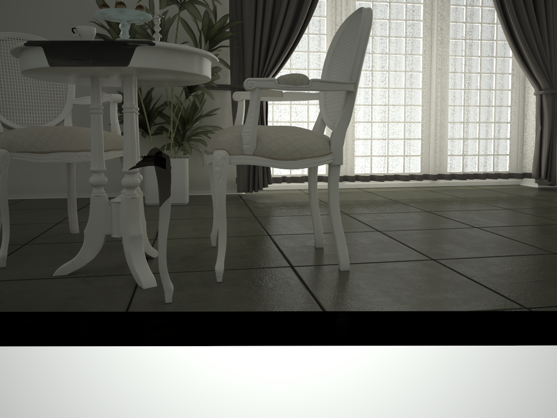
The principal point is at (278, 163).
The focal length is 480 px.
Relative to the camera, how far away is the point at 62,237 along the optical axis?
2.50 m

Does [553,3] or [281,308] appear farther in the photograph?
[553,3]

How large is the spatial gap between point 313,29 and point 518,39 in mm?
1900

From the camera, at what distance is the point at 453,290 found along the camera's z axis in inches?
64.2

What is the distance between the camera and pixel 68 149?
6.75 ft

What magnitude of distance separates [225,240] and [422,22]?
3503 millimetres

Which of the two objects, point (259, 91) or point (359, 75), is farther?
point (359, 75)

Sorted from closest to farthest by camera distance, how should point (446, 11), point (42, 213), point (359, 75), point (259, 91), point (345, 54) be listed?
1. point (259, 91)
2. point (359, 75)
3. point (345, 54)
4. point (42, 213)
5. point (446, 11)

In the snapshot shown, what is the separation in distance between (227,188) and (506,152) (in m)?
2.72

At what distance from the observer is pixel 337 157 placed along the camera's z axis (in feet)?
6.11

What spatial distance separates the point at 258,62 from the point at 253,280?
2616 millimetres

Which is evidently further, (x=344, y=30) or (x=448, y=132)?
(x=448, y=132)

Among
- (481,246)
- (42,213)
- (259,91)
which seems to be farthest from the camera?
(42,213)

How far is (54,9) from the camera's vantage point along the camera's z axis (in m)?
4.00

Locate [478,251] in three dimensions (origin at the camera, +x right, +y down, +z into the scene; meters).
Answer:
(0.91, 0.40, 2.18)

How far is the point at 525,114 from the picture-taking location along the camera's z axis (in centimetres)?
467

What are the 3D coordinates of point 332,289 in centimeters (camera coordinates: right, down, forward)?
(18, 43, 164)

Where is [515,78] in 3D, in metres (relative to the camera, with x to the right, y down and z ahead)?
(2.29, -0.82, 4.64)

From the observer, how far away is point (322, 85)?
5.77 ft

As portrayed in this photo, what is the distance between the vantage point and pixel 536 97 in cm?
469

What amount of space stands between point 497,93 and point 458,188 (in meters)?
0.99

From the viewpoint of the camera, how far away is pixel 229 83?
4.27 meters

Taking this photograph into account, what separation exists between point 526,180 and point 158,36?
4381 mm
